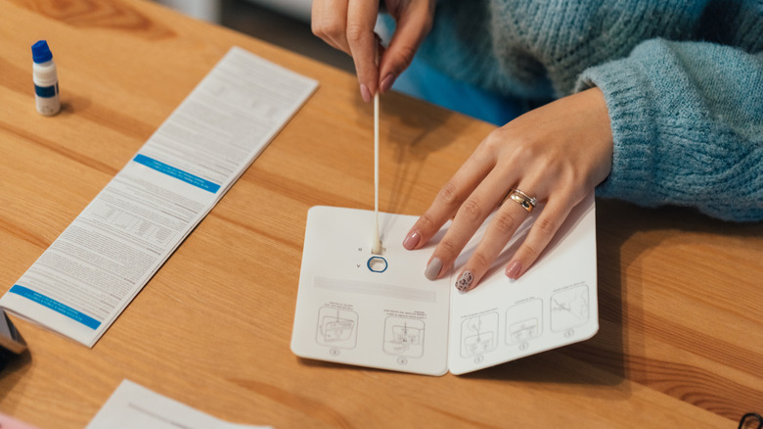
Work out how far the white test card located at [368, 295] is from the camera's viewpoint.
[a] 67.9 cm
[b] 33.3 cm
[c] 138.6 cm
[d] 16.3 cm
[a] 67.9 cm
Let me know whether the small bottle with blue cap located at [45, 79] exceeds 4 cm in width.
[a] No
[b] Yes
[a] No
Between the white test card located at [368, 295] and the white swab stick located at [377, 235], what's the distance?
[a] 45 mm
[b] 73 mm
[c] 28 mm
[a] 45 mm
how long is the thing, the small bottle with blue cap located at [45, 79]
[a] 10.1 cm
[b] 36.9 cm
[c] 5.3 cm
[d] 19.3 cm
[c] 5.3 cm
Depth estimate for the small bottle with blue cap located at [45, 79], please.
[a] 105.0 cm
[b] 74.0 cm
[b] 74.0 cm
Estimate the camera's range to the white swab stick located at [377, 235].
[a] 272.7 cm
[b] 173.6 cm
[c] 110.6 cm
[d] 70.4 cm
[d] 70.4 cm
